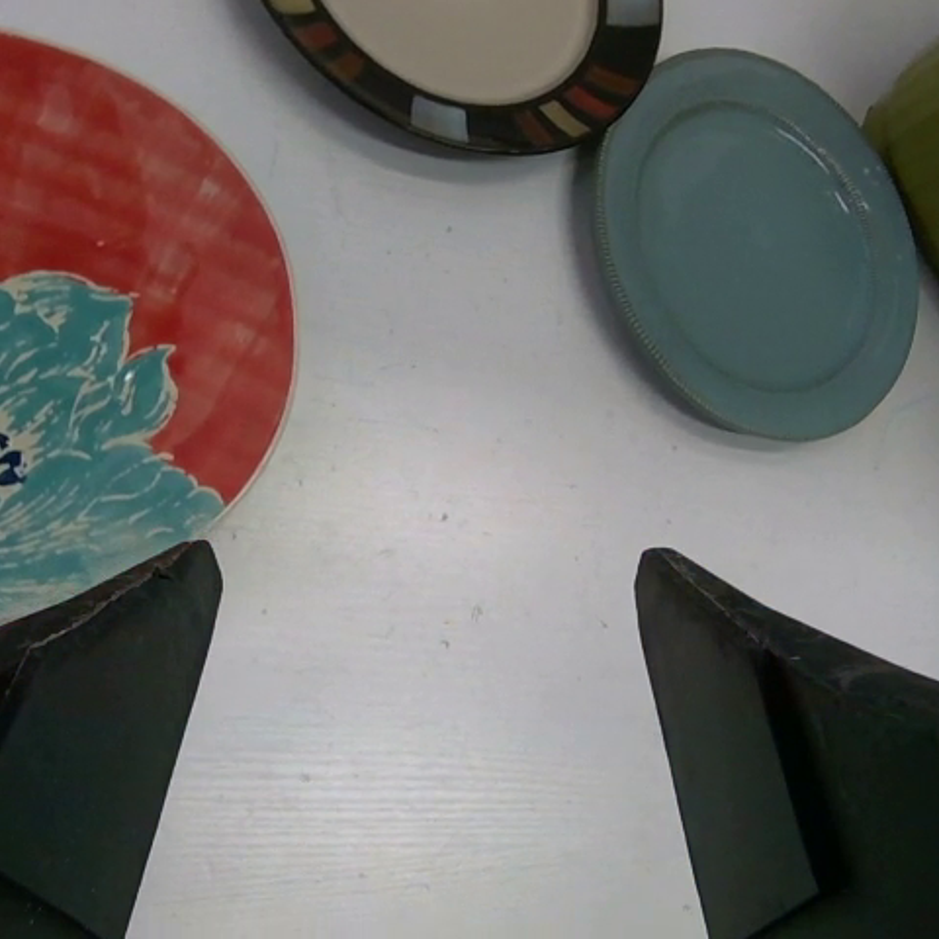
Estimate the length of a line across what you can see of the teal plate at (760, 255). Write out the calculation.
Actual span ≈ 21.7 cm
Opposite edges: (664, 63), (846, 427)
Apparent span = sqrt((846 - 664)^2 + (427 - 63)^2) = 407 px
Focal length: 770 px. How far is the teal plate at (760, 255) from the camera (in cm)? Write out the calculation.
Distance from the camera = focal length * actual span / apparent span = 770 * 21.7 / 407 = 41.1 cm
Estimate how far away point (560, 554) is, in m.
0.36
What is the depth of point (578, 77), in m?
0.38
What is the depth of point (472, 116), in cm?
35.5
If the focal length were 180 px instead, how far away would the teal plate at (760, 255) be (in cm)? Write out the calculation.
Distance from the camera = focal length * actual span / apparent span = 180 * 21.7 / 407 = 9.6 cm
